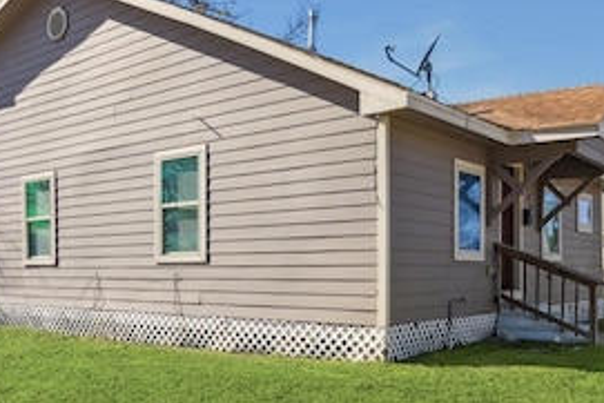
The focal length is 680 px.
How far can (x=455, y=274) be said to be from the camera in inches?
383

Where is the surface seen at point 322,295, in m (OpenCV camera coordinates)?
(0.22, 1.17, 8.45)

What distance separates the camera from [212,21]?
9.20 meters

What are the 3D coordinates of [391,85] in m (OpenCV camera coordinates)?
(0.94, -1.24, 7.89)

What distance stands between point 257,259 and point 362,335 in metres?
1.74

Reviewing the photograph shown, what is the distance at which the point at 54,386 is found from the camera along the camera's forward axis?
22.0ft

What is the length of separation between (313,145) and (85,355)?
12.9 feet

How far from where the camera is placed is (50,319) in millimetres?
11218

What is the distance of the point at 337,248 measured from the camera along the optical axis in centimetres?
838

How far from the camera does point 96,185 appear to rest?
1069 centimetres

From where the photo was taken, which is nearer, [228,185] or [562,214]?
[228,185]

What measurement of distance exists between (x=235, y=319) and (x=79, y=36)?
556 centimetres

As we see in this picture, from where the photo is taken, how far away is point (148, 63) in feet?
33.5

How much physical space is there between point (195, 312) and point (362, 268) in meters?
2.62

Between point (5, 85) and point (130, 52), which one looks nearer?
point (130, 52)

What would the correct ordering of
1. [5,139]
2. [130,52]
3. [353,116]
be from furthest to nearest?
[5,139] > [130,52] > [353,116]

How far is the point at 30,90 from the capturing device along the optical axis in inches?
471

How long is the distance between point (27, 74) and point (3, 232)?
2.94 metres

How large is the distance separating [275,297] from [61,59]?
5883 mm

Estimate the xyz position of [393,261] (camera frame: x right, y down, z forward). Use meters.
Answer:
(1.04, 0.73, 8.17)

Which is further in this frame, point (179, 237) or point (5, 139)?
point (5, 139)

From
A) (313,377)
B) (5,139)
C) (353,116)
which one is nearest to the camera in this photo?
(313,377)

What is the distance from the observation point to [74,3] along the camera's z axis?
37.2 feet
